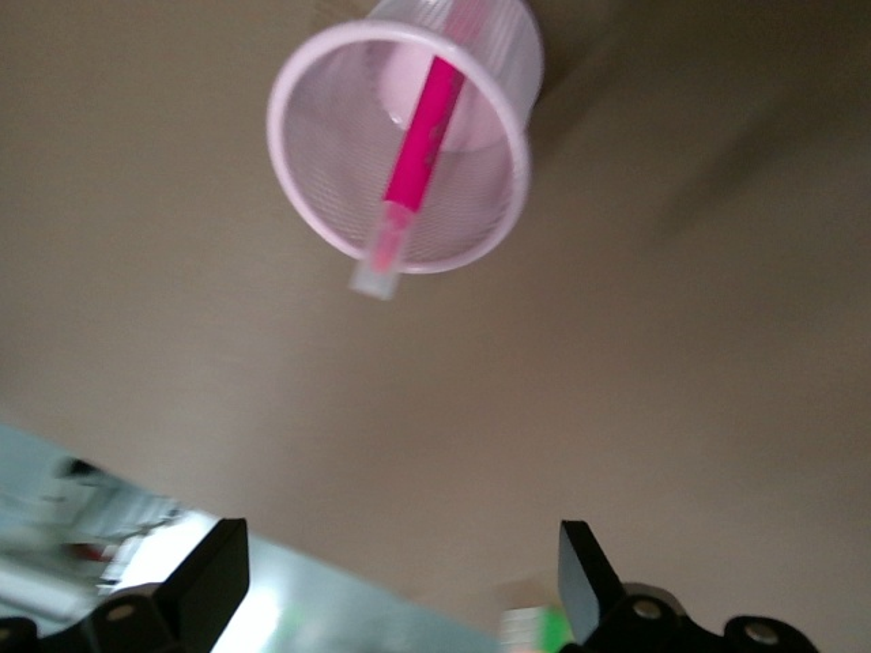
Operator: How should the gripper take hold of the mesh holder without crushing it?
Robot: Grip its rim gently
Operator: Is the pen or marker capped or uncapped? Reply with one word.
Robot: Capped
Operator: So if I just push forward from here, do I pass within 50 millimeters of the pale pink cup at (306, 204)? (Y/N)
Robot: N
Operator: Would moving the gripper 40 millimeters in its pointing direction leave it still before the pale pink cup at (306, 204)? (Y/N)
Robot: N
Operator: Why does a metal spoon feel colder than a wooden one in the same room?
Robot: Metal conducts heat away from your hand faster than wood does.
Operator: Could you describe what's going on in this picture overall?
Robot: Two black gripper fingers reach in from the bottom edge over a plain brownish surface. Near the top is a pink mesh container with a bright pink pen or marker in it. A shiny, blurry area fills the lower left corner, and a small white and green object sits partly hidden near the right finger.
